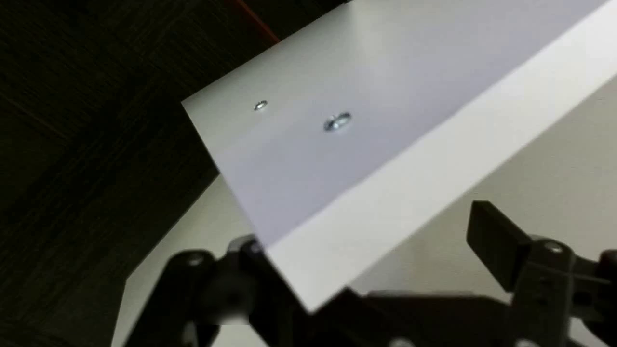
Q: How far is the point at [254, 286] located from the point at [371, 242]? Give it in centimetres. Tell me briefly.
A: From the point at [254, 286] to the point at [371, 242] it is 4.2 centimeters.
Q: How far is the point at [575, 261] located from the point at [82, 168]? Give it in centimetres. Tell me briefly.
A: From the point at [575, 261] to the point at [82, 168] it is 98.0 centimeters.
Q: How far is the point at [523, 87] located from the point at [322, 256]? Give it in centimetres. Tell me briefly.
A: From the point at [523, 87] to the point at [322, 256] it is 7.2 centimeters.
